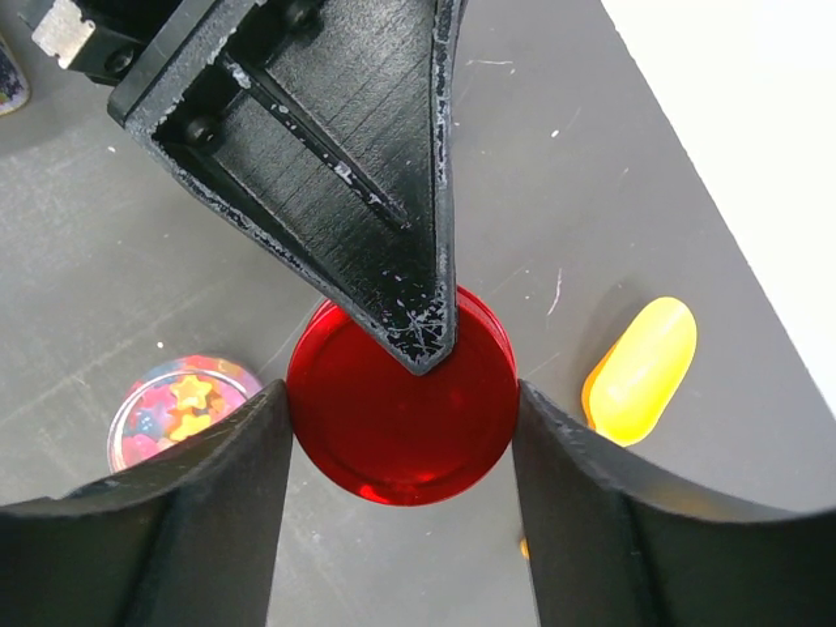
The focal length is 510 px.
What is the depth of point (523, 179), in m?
0.42
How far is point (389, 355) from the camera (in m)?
0.13
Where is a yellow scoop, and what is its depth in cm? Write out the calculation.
Pixel: (628, 391)
Edges: (612, 348), (675, 390)
Span in the image = √((675 - 612)² + (390 - 348)²) = 76 px
Physical span ≈ 6.0 cm
Depth = focal length × physical span / span in the image = 510 × 6.0 / 76 = 40.3 cm
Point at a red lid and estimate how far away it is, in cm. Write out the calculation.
Pixel: (396, 436)
Edges: (292, 413), (516, 387)
Span in the image = √((516 - 292)² + (413 - 387)²) = 226 px
Physical span ≈ 6.1 cm
Depth = focal length × physical span / span in the image = 510 × 6.1 / 226 = 13.8 cm
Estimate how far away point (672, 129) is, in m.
0.47
